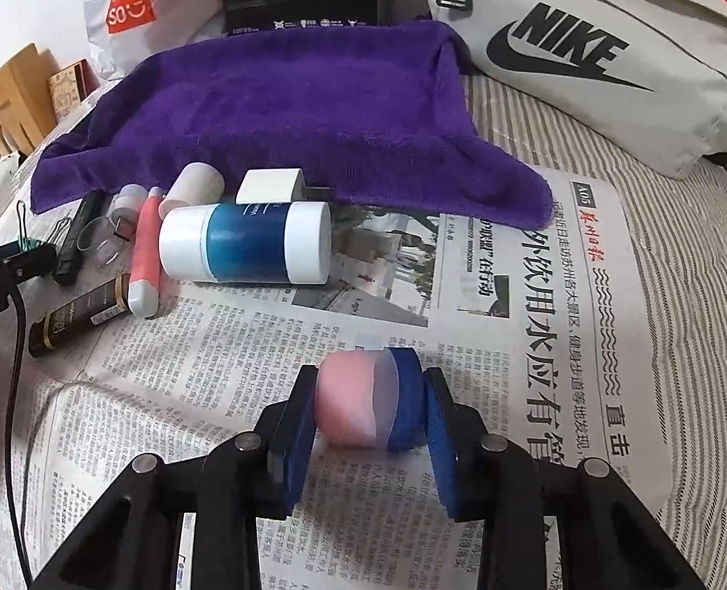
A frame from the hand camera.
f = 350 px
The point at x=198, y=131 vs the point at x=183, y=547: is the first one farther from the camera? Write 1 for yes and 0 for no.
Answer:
1
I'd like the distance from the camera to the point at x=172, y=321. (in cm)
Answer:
14.9
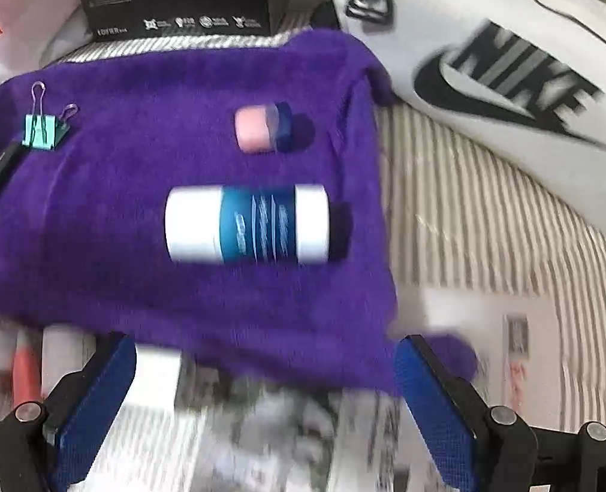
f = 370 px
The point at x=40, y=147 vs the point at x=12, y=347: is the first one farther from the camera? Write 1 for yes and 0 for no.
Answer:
1
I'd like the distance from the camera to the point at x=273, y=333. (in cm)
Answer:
13.6
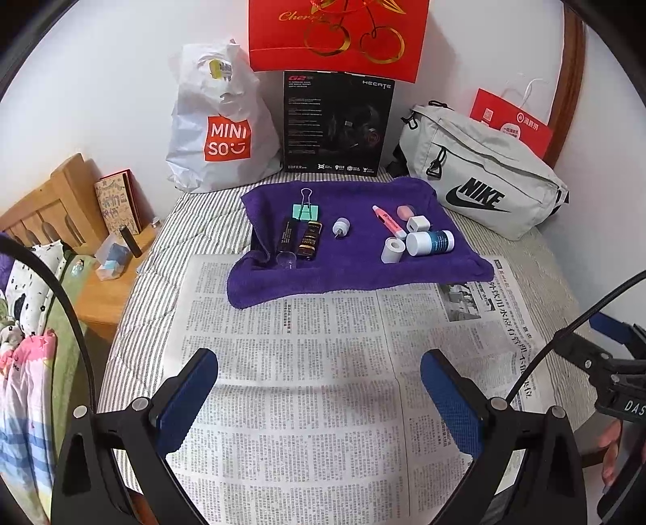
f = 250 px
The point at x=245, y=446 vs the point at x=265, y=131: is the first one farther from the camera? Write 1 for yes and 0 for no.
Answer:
0
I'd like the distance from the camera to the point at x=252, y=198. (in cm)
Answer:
39.2
